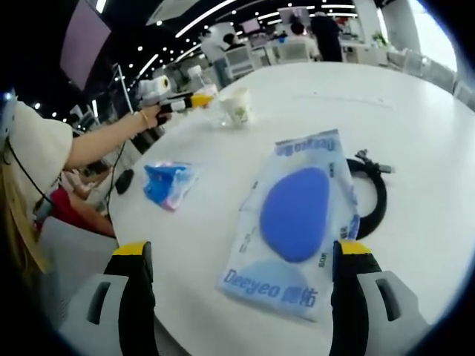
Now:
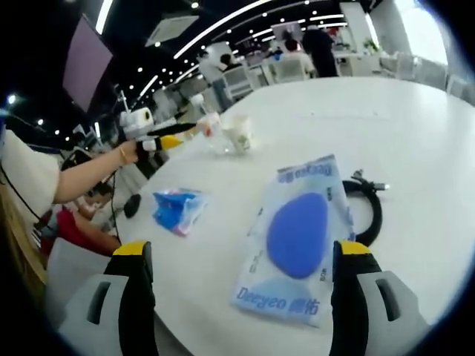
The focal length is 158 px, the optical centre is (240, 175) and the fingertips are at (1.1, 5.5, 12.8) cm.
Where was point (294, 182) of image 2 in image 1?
[293, 156]
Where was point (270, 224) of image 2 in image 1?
[265, 199]
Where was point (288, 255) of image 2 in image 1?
[284, 234]
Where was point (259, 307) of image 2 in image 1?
[248, 293]
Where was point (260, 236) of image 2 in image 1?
[253, 211]
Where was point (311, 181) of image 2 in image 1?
[312, 155]
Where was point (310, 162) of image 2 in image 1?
[312, 136]
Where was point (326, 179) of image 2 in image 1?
[328, 154]
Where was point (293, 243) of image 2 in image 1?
[290, 221]
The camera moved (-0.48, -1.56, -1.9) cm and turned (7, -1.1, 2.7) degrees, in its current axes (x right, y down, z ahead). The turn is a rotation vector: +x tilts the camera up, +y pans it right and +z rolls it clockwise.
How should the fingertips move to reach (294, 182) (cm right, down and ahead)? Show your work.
Same point in image 1: (293, 156)
Lens distortion: small
Corrected for the turn = (293, 156) rotated by (-7, 1.1, -2.7) degrees = (295, 173)
Shift in y = 173 − 182 = -9 px, too small to triangulate
Depth ≈ 23.0 cm
Right of the camera ≈ 8.1 cm
Down from the camera ≈ 1.2 cm
Offset = (right, down, depth) − fingertips = (8.1, 1.2, 23.0) − (1.1, 5.5, 12.8) = (7.0, -4.3, 10.2) cm
Would the fingertips close on that exact spot? no
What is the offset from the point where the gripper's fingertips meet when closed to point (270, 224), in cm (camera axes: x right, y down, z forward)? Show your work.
Same point in image 1: (265, 199)
Lens distortion: small
Corrected for the turn = (265, 199) rotated by (-7, 1.1, -2.7) degrees = (270, 218)
Shift in y = 218 − 224 = -6 px, too small to triangulate
Depth ≈ 20.1 cm
Right of the camera ≈ 4.0 cm
Down from the camera ≈ 6.6 cm
Offset = (right, down, depth) − fingertips = (4.0, 6.6, 20.1) − (1.1, 5.5, 12.8) = (2.9, 1.1, 7.3) cm
Would the fingertips close on that exact spot? no
